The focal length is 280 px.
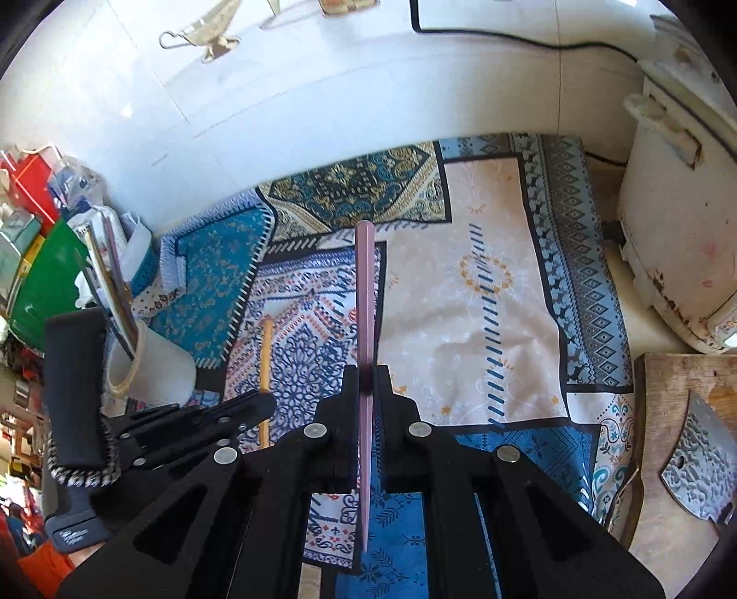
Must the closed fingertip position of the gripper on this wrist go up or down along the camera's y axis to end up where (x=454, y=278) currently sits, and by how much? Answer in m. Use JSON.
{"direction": "up", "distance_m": 0.061}

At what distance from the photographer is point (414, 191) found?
32.0 cm

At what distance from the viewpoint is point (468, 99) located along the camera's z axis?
22.3 centimetres

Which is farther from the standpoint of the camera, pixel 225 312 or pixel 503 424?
pixel 225 312

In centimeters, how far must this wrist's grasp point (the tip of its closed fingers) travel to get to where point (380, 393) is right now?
3.3

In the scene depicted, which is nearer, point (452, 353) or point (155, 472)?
point (155, 472)

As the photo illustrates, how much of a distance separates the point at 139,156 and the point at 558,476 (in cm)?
63.3

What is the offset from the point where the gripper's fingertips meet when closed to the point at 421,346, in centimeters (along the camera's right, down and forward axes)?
(5.2, -0.1, 11.0)

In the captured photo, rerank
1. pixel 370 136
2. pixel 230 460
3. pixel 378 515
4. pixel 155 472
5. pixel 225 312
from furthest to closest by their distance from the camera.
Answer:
pixel 225 312
pixel 370 136
pixel 378 515
pixel 155 472
pixel 230 460

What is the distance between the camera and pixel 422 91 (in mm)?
226

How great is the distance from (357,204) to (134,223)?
413 millimetres

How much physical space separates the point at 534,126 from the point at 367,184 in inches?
8.55

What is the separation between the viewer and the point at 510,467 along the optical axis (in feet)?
0.190

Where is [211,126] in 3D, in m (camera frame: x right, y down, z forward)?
(-0.190, -0.226, 0.274)

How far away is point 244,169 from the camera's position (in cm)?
33.9

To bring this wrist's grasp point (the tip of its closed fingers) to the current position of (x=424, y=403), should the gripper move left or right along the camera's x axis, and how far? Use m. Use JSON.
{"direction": "right", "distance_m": 0.050}

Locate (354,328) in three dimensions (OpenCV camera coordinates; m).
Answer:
(-0.005, 0.023, 0.269)

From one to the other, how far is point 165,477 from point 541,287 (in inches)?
12.45

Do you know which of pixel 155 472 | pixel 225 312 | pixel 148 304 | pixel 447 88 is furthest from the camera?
pixel 148 304

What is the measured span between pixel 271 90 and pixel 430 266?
0.856 ft

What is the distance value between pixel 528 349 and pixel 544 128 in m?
0.245

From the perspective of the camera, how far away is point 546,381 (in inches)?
7.22

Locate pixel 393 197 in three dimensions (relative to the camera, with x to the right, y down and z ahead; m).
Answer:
(0.041, -0.132, 0.333)

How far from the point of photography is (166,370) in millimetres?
258

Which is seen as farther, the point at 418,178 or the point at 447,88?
the point at 418,178

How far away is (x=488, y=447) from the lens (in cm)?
18.1

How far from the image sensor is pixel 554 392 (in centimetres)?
17.6
